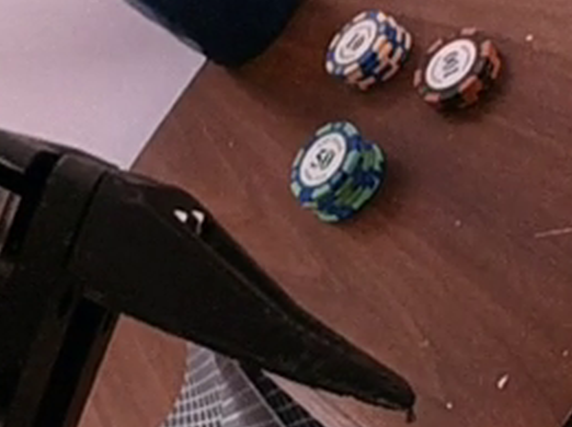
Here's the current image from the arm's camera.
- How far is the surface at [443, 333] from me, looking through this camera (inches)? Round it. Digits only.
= 10
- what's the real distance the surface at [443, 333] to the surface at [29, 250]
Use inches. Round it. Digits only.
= 7
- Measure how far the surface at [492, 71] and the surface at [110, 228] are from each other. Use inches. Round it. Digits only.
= 9
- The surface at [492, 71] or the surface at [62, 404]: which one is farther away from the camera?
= surface at [492, 71]
